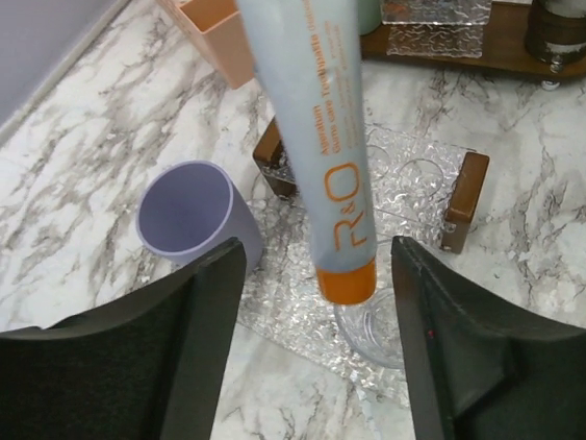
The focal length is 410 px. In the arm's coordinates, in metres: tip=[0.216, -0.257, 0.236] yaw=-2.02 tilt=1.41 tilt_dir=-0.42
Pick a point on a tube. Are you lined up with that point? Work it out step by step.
Tube: pixel (297, 1)
Going straight down, the gripper lands at: (327, 264)
Offset right in the image ≈ 0.005 m (measured parallel to the ground, though from here the point appears left of the landing spot)
Offset up in the image ≈ 0.059 m
Image right, in the arm's axes = (cos(yaw), sin(yaw)) = (cos(-2.02), sin(-2.02)) = (-0.434, -0.901)
Image up, in the arm's axes = (-sin(yaw), cos(yaw)) = (0.901, -0.434)
Move = offset right * image right + offset up * image up = 0.005 * (-0.434, -0.901) + 0.059 * (0.901, -0.434) = (0.051, -0.030) m
New position = tip + move = (0.216, -0.257) + (0.051, -0.030) = (0.267, -0.287) m
Distance to move = sqrt(0.051^2 + (-0.030)^2) = 0.059 m
Lined up (within 0.02 m)? 0.059 >= 0.02, so no
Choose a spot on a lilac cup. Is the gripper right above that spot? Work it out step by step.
Lilac cup: pixel (193, 210)
Going straight down, the gripper lands at: (327, 264)
Offset right in the image ≈ -0.143 m
Offset up in the image ≈ 0.109 m
Image right, in the arm's axes = (cos(yaw), sin(yaw)) = (cos(-2.02), sin(-2.02)) = (-0.434, -0.901)
Image up, in the arm's axes = (-sin(yaw), cos(yaw)) = (0.901, -0.434)
Move = offset right * image right + offset up * image up = -0.143 * (-0.434, -0.901) + 0.109 * (0.901, -0.434) = (0.160, 0.082) m
New position = tip + move = (0.216, -0.257) + (0.160, 0.082) = (0.376, -0.175) m
Distance to move = sqrt(0.160^2 + 0.082^2) = 0.180 m
Lined up (within 0.02 m)? 0.180 >= 0.02, so no
